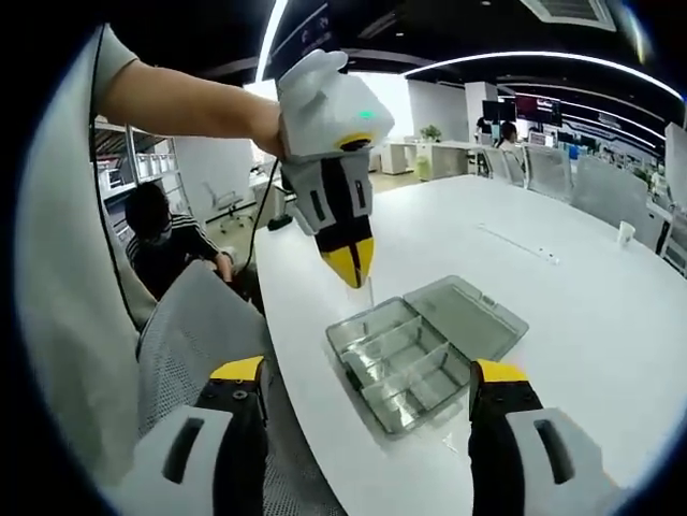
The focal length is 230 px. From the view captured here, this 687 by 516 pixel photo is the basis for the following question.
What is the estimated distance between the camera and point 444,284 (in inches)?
14.12

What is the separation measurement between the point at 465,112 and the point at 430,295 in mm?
6738

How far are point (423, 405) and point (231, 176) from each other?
442.1 centimetres

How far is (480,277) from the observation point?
393mm

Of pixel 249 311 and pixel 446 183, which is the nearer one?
pixel 249 311

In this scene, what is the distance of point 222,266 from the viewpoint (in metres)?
0.933

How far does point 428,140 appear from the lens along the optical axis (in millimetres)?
4002

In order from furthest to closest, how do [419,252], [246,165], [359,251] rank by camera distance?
[246,165] → [419,252] → [359,251]

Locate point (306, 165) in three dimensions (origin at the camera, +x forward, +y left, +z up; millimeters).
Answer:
(169, 44, 78)

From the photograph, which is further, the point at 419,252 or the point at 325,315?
the point at 419,252

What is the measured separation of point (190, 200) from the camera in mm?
3232

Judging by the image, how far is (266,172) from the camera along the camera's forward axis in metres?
2.414

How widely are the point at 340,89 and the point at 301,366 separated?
0.318 m

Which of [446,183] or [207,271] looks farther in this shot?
[446,183]

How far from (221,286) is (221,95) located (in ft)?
0.931

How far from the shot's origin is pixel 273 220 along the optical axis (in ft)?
2.475

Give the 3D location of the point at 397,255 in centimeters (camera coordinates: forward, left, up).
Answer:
(50.5, -8.2, 1.3)

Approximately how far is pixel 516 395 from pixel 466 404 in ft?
0.631

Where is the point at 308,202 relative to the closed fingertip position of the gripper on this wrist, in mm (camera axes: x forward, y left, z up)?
(52, 55, 104)

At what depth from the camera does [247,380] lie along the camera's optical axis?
0.258ft

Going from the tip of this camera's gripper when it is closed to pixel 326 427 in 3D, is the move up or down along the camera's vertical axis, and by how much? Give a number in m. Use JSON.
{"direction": "down", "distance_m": 0.135}

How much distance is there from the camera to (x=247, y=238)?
9.012 ft

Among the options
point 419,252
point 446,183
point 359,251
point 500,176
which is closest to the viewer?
point 359,251

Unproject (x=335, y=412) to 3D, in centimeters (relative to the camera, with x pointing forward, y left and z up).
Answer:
(22.3, 3.0, -17.8)

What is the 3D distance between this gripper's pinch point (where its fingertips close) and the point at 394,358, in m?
0.174

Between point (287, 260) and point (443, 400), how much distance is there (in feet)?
1.534

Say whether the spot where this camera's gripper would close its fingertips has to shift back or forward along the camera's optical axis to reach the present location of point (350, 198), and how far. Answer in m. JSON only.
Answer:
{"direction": "forward", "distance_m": 0.071}
